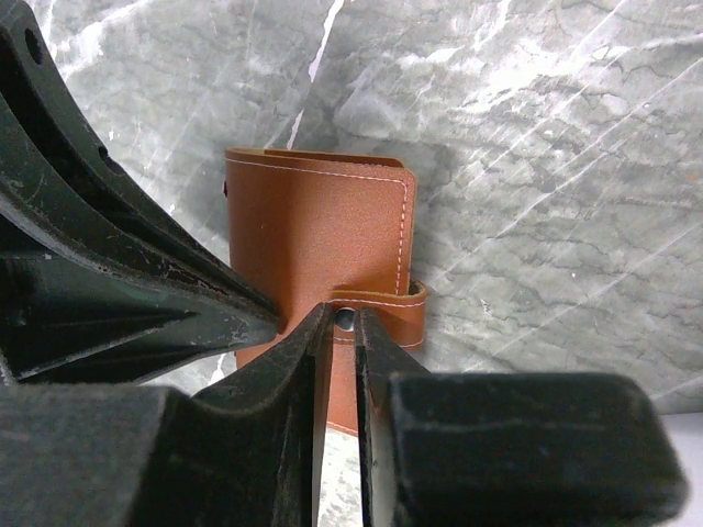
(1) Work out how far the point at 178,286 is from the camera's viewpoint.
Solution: Depth: 12.3 centimeters.
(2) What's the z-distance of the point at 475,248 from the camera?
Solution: 15.1 centimeters.
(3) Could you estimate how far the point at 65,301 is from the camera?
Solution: I'd say 11.6 centimeters.
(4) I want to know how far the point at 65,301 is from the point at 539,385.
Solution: Estimated: 12.5 centimeters.
